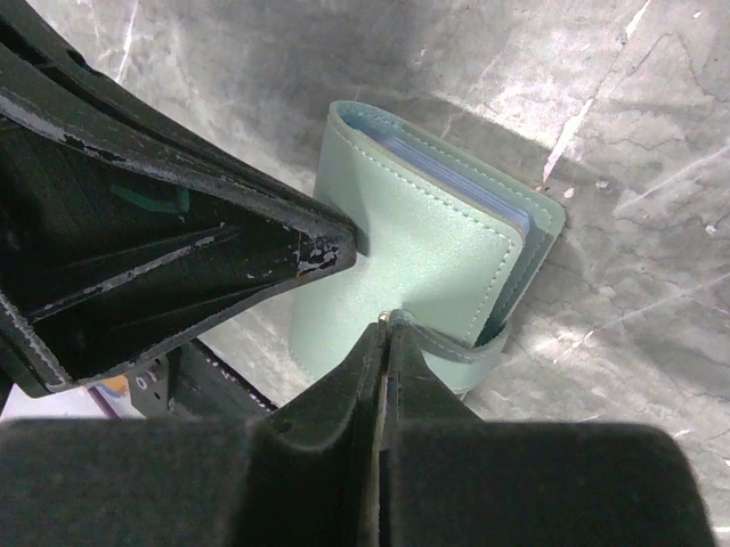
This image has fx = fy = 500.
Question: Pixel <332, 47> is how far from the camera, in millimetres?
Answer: About 161 millimetres from the camera.

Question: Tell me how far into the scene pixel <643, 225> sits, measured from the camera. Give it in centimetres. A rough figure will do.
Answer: It's roughly 13 centimetres from the lens.

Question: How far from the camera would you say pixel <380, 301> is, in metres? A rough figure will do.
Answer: I'd estimate 0.16 metres.

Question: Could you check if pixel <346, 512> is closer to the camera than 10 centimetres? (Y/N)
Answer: Y

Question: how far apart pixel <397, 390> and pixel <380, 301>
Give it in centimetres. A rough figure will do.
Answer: Close to 7 centimetres.

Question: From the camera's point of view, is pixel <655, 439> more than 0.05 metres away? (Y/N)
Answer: N

